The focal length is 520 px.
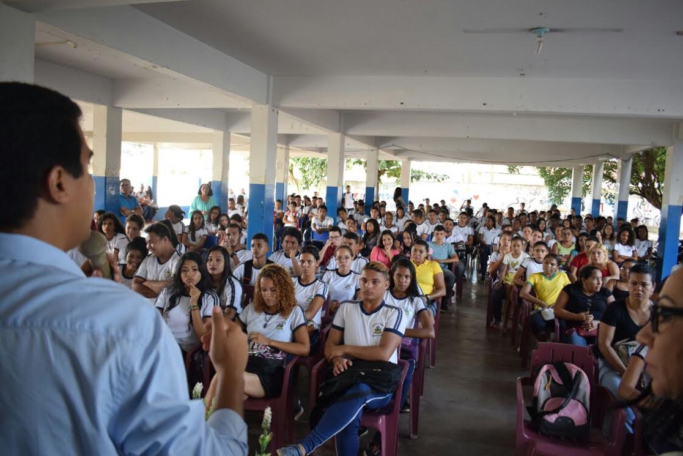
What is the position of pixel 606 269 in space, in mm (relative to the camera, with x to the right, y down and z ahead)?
(2874, 450, 5625)

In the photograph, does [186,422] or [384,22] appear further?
[384,22]

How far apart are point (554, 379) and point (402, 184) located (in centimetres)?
1615

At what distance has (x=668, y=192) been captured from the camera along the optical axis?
9.64 m

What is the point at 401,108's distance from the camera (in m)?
7.23

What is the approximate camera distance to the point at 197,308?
3.54 meters

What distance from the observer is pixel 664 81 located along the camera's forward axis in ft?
21.5

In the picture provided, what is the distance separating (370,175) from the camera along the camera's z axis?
14.3 meters

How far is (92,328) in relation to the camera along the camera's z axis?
2.24 ft

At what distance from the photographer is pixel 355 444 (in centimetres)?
281

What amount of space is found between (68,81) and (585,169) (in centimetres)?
1821

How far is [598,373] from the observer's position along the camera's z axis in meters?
3.40

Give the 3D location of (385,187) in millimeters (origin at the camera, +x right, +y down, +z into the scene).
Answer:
(2329, -2135, 27484)

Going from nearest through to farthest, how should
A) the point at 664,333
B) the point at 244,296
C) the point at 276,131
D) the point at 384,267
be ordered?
the point at 664,333
the point at 384,267
the point at 244,296
the point at 276,131

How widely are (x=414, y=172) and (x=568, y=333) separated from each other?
24.1m

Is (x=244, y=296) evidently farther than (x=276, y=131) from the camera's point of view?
No

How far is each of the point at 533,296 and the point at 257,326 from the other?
291 cm

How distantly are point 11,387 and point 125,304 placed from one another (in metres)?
0.18

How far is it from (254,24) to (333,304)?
9.49 ft

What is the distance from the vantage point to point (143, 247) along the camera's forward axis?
4.59m

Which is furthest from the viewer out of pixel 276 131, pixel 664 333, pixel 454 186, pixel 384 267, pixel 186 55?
pixel 454 186

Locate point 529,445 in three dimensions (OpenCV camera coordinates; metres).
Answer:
(1.00, 1.15, 2.75)

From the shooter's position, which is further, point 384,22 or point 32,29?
point 384,22
